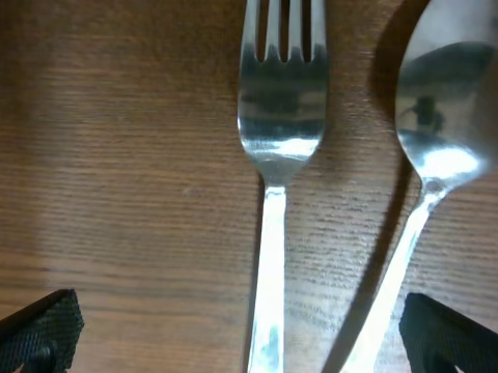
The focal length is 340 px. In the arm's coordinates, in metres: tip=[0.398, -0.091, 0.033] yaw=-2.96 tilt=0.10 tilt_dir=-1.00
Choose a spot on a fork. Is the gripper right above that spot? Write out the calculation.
Fork: pixel (278, 114)
Where the gripper would land: (241, 239)
Offset right in the picture ≈ 0.011 m
Offset up in the picture ≈ 0.051 m
Picture right, in the arm's axes = (cos(yaw), sin(yaw)) = (cos(-2.96), sin(-2.96)) = (-0.984, -0.181)
Picture up, in the arm's axes = (-sin(yaw), cos(yaw)) = (0.181, -0.984)
Move = offset right × picture right + offset up × picture up = 0.011 × (-0.984, -0.181) + 0.051 × (0.181, -0.984) = (-0.002, -0.052) m
Target = tip + move = (0.398, -0.091) + (-0.002, -0.052) = (0.396, -0.143) m
Length of the move = √((-0.002)² + (-0.052)²) = 0.052 m
Lined up (within 0.02 m)? 0.052 ≥ 0.02, so no
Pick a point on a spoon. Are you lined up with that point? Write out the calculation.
Spoon: pixel (453, 93)
Where the gripper would land: (241, 239)
Offset right in the picture ≈ 0.063 m
Offset up in the picture ≈ 0.057 m
Picture right, in the arm's axes = (cos(yaw), sin(yaw)) = (cos(-2.96), sin(-2.96)) = (-0.984, -0.181)
Picture up, in the arm's axes = (-sin(yaw), cos(yaw)) = (0.181, -0.984)
Move = offset right × picture right + offset up × picture up = 0.063 × (-0.984, -0.181) + 0.057 × (0.181, -0.984) = (-0.052, -0.067) m
Target = tip + move = (0.398, -0.091) + (-0.052, -0.067) = (0.346, -0.158) m
Length of the move = √((-0.052)² + (-0.067)²) = 0.085 m
Lined up (within 0.02 m)? 0.085 ≥ 0.02, so no
